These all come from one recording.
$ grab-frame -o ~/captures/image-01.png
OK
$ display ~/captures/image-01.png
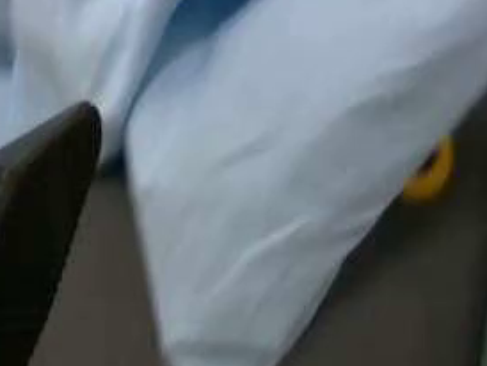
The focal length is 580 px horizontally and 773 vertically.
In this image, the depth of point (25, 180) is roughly 0.094 metres.
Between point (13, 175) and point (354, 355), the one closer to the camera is point (13, 175).
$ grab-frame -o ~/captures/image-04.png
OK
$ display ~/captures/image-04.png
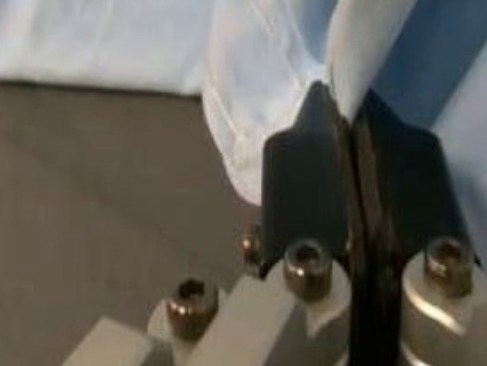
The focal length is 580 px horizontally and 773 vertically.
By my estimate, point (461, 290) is 0.087 metres from the camera.
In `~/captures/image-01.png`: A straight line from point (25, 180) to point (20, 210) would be 0.004 metres long.
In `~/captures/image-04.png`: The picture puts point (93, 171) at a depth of 0.207 metres.
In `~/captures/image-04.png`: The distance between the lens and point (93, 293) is 0.195 metres.
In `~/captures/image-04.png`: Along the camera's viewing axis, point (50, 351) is 0.197 metres out.
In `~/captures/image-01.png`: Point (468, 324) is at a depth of 0.332 metres.
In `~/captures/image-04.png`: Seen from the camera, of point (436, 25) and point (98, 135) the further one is point (98, 135).
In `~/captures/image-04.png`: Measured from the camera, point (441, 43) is 0.139 metres away.
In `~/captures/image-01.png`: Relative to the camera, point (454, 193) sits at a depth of 0.355 metres.
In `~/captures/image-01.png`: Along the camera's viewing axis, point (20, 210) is 0.093 metres out.
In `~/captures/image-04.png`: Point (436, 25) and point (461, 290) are 0.068 metres apart.
